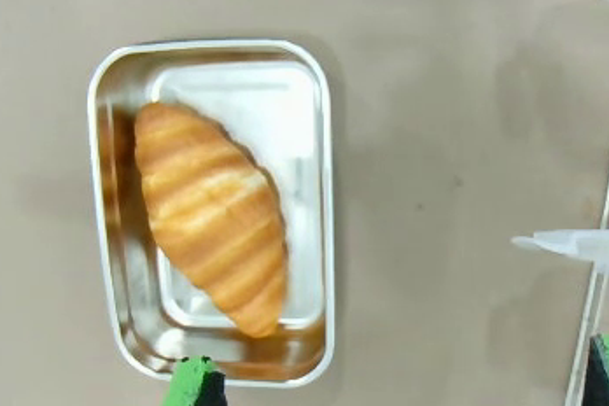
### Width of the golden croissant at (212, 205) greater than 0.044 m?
Yep.

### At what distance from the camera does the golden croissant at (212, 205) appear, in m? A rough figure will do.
0.33 m.

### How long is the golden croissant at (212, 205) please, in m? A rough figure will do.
0.13 m.

